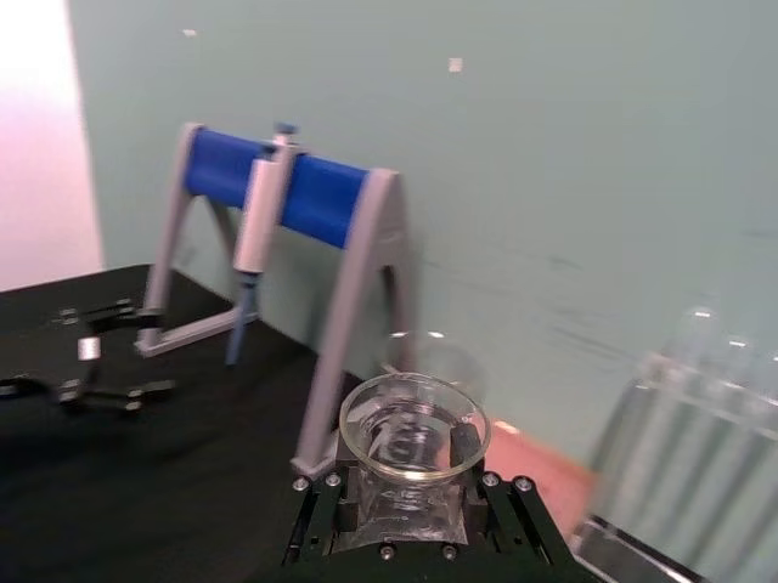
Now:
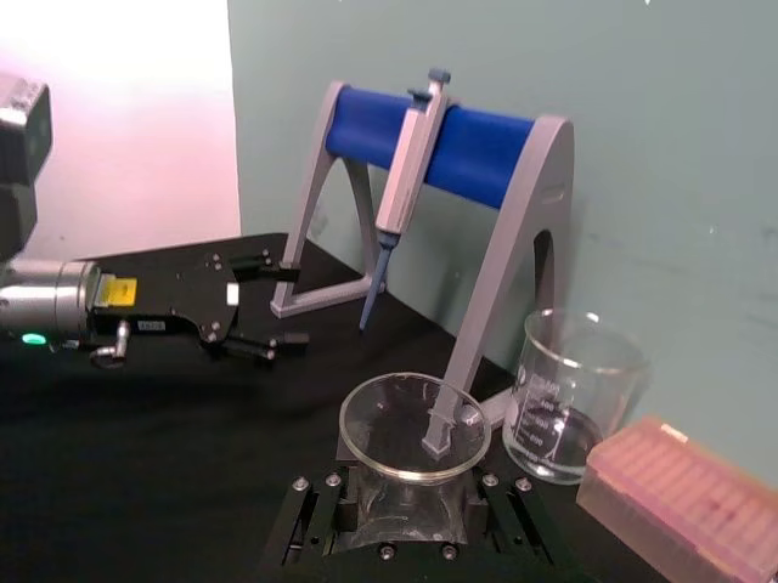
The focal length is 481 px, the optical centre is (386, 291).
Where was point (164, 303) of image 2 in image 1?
[10, 366]
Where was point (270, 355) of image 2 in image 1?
[132, 406]
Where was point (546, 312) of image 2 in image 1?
[397, 334]
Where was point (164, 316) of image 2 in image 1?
[11, 380]
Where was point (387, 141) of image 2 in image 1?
[243, 184]
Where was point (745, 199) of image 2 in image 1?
[539, 234]
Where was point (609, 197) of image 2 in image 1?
[442, 231]
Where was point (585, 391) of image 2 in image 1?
hidden
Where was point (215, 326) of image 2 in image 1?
[71, 383]
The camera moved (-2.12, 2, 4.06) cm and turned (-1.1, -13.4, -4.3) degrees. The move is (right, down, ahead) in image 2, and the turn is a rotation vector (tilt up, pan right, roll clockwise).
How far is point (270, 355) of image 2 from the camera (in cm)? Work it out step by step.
Match in image 1: (132, 406)
Lens distortion: small
With the camera's turn undone = (132, 406) rotated by (1.1, 13.4, 4.3) degrees = (256, 373)
Parallax in y = 373 - 355 = 18 px
Pixels from centre = 373 - 291 = 82 px
Depth = (focal length * move down - pixels from centre * move ahead) / parallax = (481 * 2 - 82 * 4.06) / 18 = (962 - 332.92) / 18 = 629.08 / 18 = 34.9 cm
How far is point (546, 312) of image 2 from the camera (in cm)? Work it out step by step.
Match in image 1: (397, 334)
Lens distortion: small
With the camera's turn undone = (397, 334) rotated by (1.1, 13.4, 4.3) degrees = (509, 331)
Parallax in x = 509 - 546 = -37 px
Pixels from centre = 509 - 386 = 123 px
Depth = (focal length * move right - pixels from centre * move ahead) / parallax = (481 * (-2.12) - 123 * 4.06) / (-37) = (-1019.72 - 499.38) / (-37) = -1519.1 / (-37) = 41.1 cm
